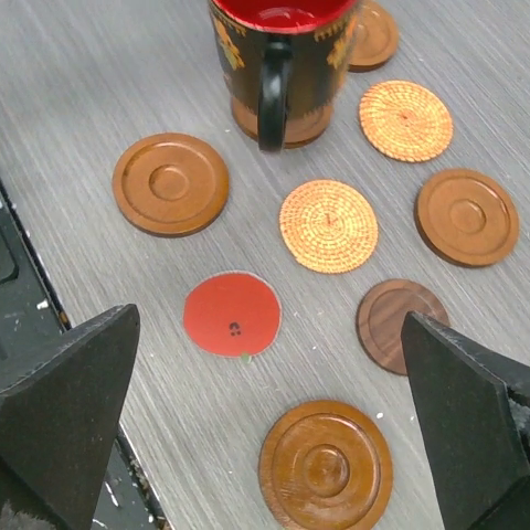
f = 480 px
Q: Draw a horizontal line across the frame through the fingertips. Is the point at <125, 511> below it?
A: yes
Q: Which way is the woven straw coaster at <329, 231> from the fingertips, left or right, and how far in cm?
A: right 5.4 centimeters
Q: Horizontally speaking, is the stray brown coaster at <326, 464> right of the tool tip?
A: yes
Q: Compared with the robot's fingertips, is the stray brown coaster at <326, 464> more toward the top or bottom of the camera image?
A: bottom
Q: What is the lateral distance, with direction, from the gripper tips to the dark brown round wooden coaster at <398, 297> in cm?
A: right 11.7 centimeters
